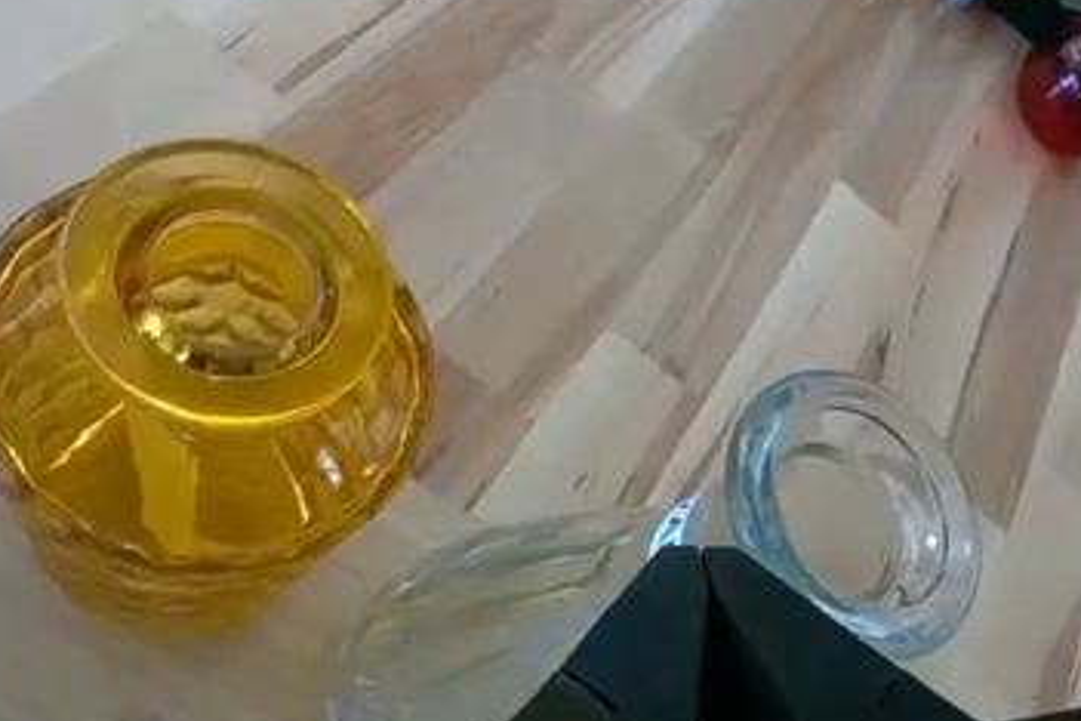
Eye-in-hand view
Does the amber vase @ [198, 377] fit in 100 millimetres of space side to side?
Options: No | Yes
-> Yes
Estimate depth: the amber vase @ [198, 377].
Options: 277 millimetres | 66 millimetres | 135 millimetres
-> 135 millimetres
